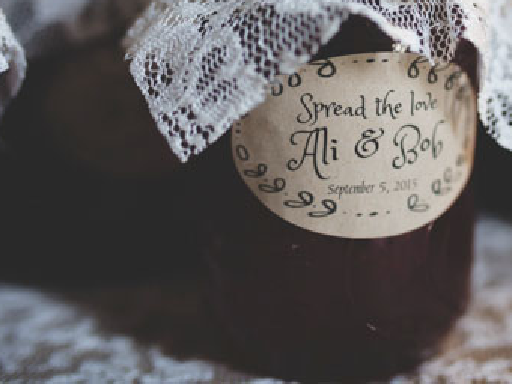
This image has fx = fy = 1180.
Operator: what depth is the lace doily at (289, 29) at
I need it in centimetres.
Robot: Looks like 25 cm.
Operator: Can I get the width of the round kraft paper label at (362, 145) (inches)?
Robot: 2 in
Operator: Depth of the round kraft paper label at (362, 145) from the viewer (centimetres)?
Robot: Its depth is about 27 cm.
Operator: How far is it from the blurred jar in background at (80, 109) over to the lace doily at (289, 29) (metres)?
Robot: I'd say 0.10 m.
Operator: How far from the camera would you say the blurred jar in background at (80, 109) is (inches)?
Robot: Looks like 13 in.
